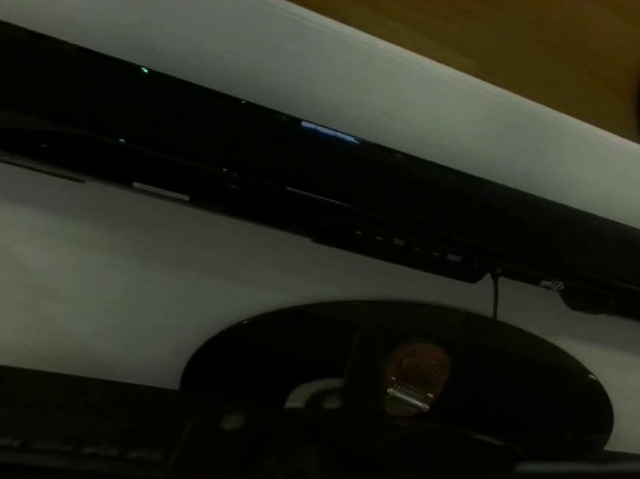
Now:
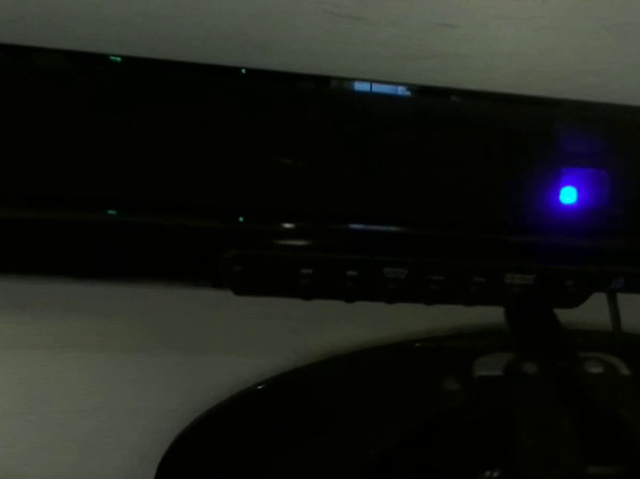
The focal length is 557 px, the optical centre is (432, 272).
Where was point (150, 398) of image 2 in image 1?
[203, 309]
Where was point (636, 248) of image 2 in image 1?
[511, 253]
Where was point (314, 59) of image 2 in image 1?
[367, 131]
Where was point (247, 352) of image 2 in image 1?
[275, 289]
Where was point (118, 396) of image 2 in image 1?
[183, 303]
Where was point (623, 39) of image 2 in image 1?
[524, 156]
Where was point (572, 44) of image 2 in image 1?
[498, 153]
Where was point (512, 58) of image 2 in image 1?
[467, 153]
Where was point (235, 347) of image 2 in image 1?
[269, 285]
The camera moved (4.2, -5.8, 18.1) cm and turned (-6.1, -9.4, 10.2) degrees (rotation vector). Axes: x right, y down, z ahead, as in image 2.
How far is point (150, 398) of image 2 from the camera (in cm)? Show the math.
Same point in image 1: (203, 309)
Lens distortion: small
Corrected for the turn = (203, 309) rotated by (6.1, 9.4, -10.2) degrees = (309, 279)
Parallax in x = 309 - 150 = 159 px
Pixels from centre = 309 - 432 = -123 px
Depth = (focal length * move right - pixels from centre * move ahead) / parallax = (557 * 4.2 - (-123) * 18.1) / 159 = (2339.4 - (-2226.3)) / 159 = 4565.7 / 159 = 28.7 cm
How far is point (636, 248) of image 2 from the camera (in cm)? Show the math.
Same point in image 1: (511, 253)
Lens distortion: small
Corrected for the turn = (511, 253) rotated by (6.1, 9.4, -10.2) degrees = (598, 169)
Parallax in y = 169 - 248 = -79 px
Pixels from centre = 169 - 272 = -103 px
Depth = (focal length * move down - pixels from centre * move ahead) / parallax = (557 * (-5.8) - (-103) * 18.1) / (-79) = (-3230.6 - (-1864.3)) / (-79) = -1366.3 / (-79) = 17.3 cm
